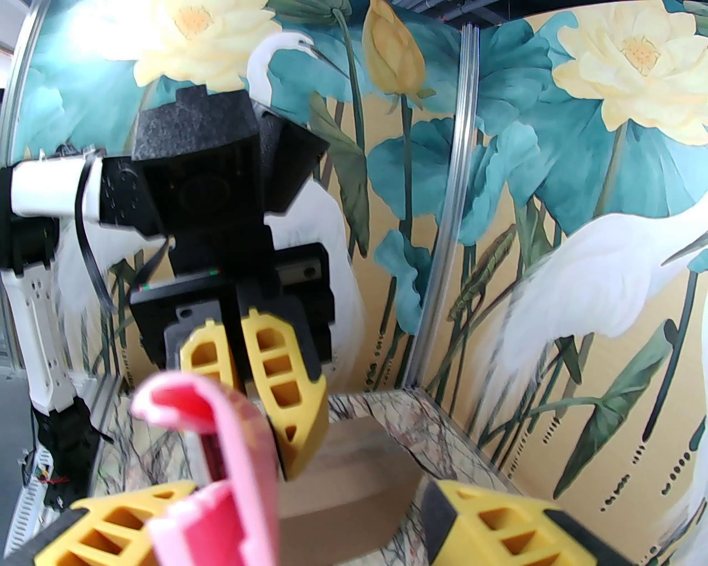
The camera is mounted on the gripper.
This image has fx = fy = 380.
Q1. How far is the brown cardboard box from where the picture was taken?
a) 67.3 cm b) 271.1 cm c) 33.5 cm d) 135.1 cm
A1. c

